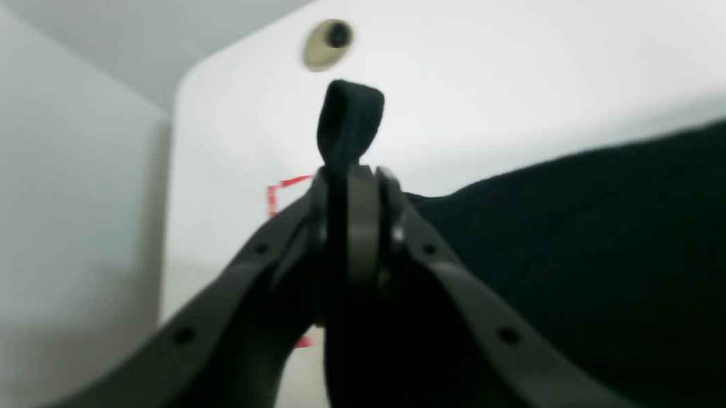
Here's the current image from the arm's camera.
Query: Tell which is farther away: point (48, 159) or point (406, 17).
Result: Depth comparison of point (48, 159) and point (406, 17): the farther is point (48, 159).
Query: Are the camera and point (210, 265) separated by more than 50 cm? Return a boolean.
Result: False
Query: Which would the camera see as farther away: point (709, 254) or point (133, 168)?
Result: Depth comparison of point (709, 254) and point (133, 168): the farther is point (133, 168).
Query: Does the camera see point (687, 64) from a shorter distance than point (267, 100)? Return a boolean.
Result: True
